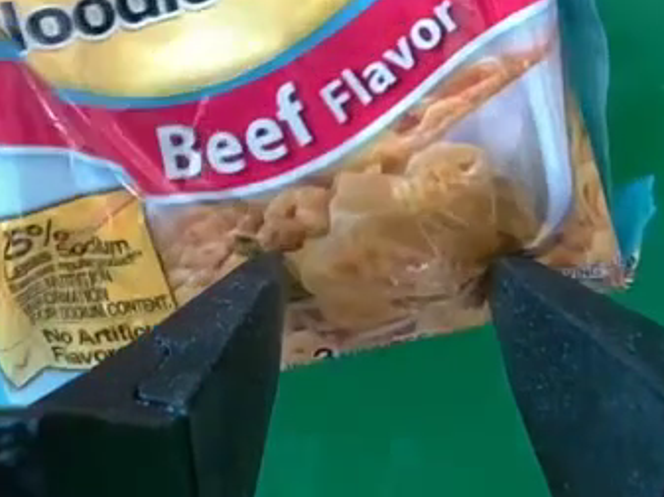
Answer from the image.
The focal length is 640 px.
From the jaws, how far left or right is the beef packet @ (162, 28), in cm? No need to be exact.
My estimate is 3 centimetres to the left.
